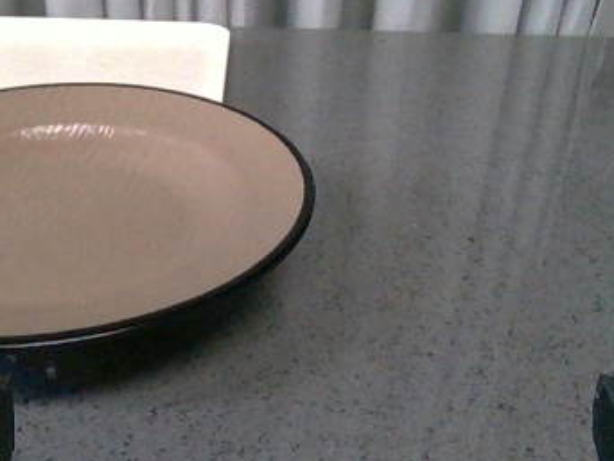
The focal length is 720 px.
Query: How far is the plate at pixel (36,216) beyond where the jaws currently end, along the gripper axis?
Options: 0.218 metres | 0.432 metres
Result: 0.218 metres
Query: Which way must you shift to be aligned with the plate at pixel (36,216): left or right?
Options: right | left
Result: left
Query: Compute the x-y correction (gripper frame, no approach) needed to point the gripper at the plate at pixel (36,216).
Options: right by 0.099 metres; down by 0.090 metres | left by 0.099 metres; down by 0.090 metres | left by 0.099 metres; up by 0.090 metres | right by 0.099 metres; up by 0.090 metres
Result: left by 0.099 metres; down by 0.090 metres
